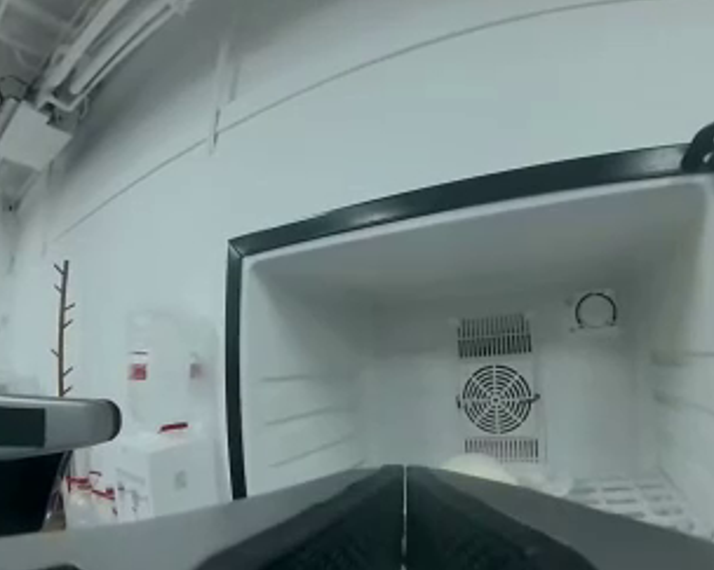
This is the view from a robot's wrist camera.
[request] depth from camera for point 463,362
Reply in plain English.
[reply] The estimated depth of point 463,362 from the camera is 0.41 meters.
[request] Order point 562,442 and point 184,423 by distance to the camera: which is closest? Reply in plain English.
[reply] When point 562,442 and point 184,423 are compared by distance to the camera, the closer is point 562,442.
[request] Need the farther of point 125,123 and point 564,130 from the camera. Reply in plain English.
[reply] Comparing point 125,123 with point 564,130, the object at greater depth is point 125,123.
